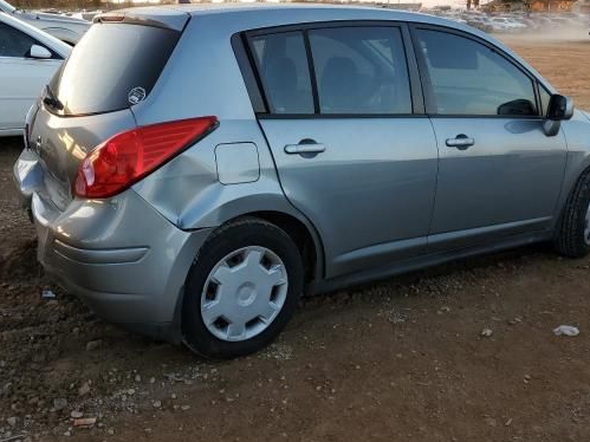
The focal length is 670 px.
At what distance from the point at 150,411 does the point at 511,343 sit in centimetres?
190

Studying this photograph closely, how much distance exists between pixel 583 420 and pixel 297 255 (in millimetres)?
1495

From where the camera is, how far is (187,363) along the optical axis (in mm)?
3301

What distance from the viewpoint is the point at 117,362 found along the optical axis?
3.29m

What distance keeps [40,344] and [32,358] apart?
0.12 meters

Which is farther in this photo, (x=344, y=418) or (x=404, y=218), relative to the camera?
(x=404, y=218)

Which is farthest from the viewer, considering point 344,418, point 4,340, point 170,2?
point 170,2

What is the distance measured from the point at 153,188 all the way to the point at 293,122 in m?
0.78

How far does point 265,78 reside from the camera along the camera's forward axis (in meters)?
3.21

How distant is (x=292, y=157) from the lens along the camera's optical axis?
3.19 meters

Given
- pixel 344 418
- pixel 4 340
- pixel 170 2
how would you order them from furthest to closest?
pixel 170 2 → pixel 4 340 → pixel 344 418

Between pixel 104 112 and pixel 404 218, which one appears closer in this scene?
pixel 104 112

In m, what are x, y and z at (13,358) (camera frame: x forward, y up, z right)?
(3.27, -0.66, -1.35)

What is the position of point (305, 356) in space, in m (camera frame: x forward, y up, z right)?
(3.39, -0.68, 0.05)

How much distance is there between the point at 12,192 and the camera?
19.8 feet

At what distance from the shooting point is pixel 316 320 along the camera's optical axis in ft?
12.4

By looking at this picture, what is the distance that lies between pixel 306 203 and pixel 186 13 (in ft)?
3.50

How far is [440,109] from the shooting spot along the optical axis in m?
3.81

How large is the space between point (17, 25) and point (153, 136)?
5275mm

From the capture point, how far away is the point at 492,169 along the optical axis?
3.98 m

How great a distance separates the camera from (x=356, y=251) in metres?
3.60

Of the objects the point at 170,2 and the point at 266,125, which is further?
the point at 170,2

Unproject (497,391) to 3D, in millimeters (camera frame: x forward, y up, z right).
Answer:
(3121, -796, 942)
